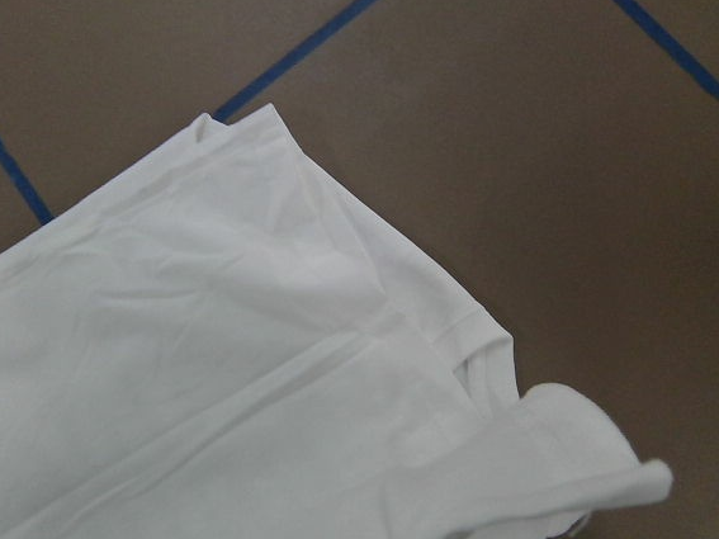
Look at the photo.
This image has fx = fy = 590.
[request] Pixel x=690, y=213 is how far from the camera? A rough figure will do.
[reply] 35 centimetres, roughly.
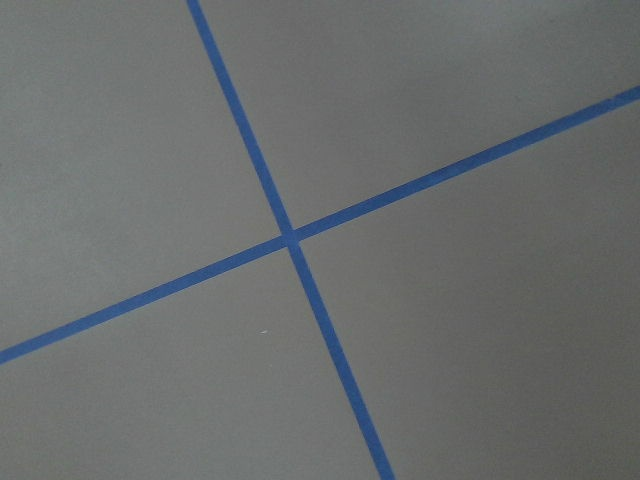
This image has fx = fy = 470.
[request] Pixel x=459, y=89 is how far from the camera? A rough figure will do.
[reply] 37 centimetres, roughly.
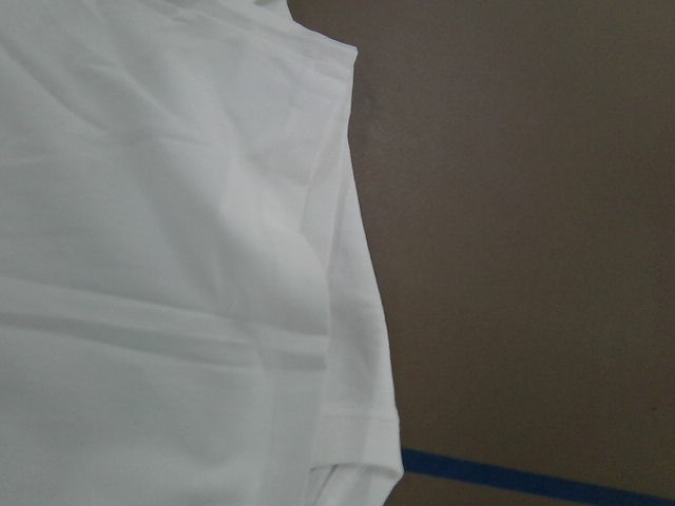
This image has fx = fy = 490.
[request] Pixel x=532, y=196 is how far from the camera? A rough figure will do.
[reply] 29 centimetres, roughly.
